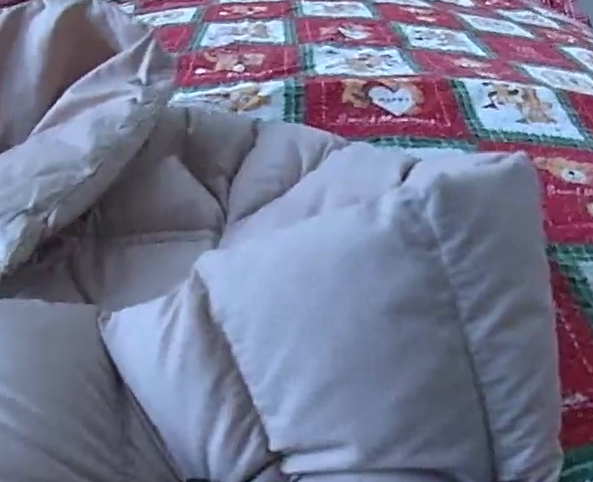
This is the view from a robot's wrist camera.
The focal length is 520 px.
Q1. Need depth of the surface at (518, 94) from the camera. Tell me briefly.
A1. Measured from the camera, the surface at (518, 94) is 31.9 cm away.

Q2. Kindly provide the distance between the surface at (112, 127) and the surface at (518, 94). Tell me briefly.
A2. Between the surface at (112, 127) and the surface at (518, 94), the distance is 26.5 cm.

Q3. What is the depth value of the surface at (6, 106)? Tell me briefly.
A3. Along the camera's viewing axis, the surface at (6, 106) is 21.0 cm out.

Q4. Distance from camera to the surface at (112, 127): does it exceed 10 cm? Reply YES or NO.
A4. YES.

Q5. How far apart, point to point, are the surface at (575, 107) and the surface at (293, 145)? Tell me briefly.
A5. distance from the surface at (575, 107) to the surface at (293, 145) is roughly 24.2 cm

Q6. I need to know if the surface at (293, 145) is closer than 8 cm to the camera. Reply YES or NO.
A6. NO.

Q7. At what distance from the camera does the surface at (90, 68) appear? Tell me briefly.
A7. The distance from the camera to the surface at (90, 68) is 20.6 cm.

